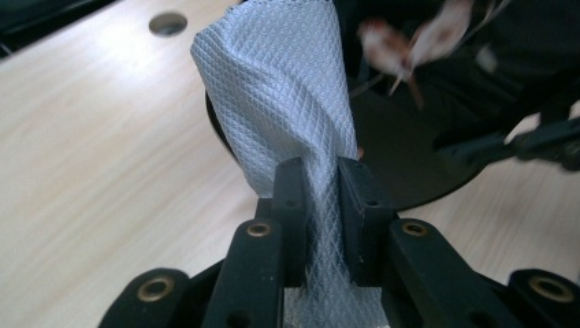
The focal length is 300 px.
So how far away from us is point (3, 92) in this picture? (in mm) Just the number. 319
Next: point (41, 176) or point (357, 284), which is closer to the camera? point (357, 284)
Range to point (510, 254)? (in mm) Just the number. 265
Out of point (352, 293) and point (64, 159), which one is the farther away? point (64, 159)
Depth to point (320, 146), please. (in mm) Just the number. 96
Taking depth into account, what's the distance between point (510, 254) and point (64, 159)? (in mm) Just the number. 428
